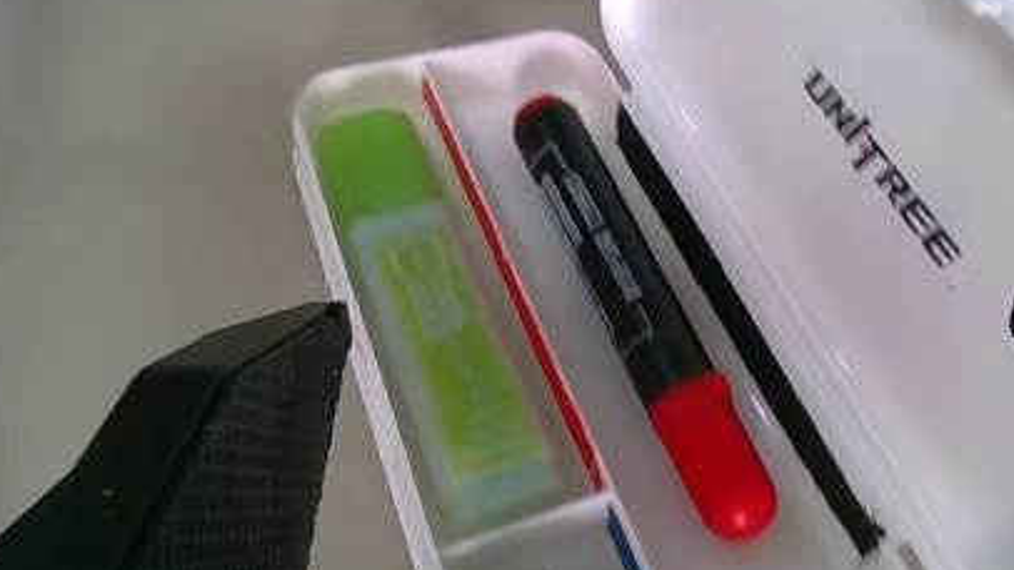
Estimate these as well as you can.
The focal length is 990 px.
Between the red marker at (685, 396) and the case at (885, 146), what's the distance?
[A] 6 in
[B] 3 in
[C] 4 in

[B]

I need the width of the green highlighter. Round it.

1 in

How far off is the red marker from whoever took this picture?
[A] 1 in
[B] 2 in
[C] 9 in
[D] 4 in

[C]

